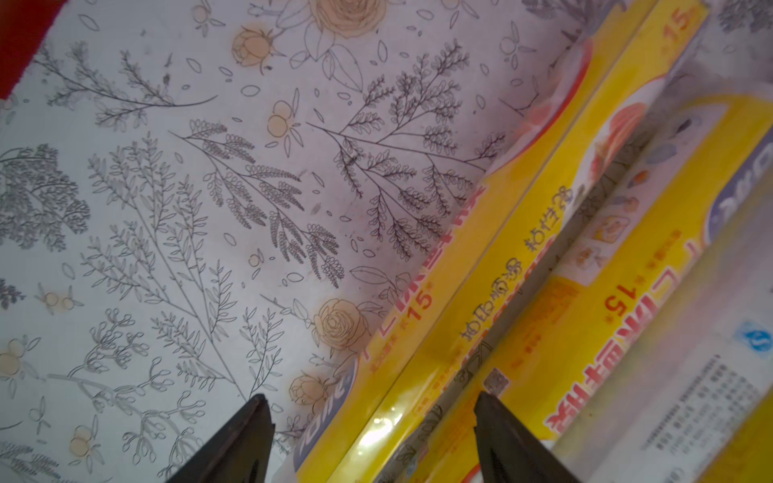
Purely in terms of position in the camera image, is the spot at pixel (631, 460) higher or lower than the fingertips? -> lower
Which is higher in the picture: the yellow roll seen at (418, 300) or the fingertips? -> the yellow roll seen at (418, 300)
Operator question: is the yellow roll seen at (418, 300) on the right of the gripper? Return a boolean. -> true
